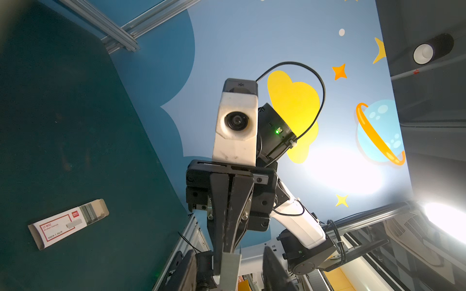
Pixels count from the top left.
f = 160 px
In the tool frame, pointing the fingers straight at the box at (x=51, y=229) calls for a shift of 28 cm left and 12 cm down.
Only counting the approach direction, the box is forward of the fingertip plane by 13 cm.
